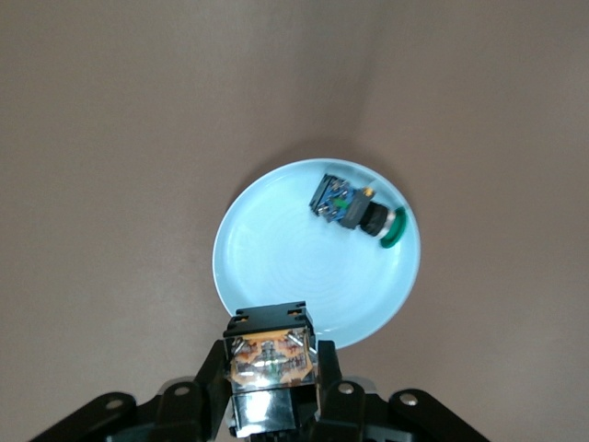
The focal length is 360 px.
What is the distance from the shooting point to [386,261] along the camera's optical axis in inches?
13.45

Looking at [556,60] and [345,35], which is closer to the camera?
[345,35]

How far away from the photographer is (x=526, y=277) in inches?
14.53

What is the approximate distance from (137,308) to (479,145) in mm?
350

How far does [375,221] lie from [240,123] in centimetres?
13.9

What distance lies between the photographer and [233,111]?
292mm

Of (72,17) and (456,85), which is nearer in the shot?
(72,17)

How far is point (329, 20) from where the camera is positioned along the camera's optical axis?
0.913 ft

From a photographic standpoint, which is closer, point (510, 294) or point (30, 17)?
point (30, 17)

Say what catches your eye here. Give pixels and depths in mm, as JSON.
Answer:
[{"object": "held orange switch", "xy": [269, 361], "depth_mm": 139}]

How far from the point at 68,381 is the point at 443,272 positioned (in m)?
0.390

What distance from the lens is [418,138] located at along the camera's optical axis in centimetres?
31.4

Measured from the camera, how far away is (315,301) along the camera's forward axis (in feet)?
1.146

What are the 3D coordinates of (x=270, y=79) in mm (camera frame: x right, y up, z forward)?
(-22, 117, 287)

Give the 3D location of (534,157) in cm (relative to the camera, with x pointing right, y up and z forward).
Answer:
(22.1, 6.3, 33.0)

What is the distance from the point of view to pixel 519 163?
33.0cm

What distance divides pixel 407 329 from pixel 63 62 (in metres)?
0.389

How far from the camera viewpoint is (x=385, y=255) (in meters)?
0.340
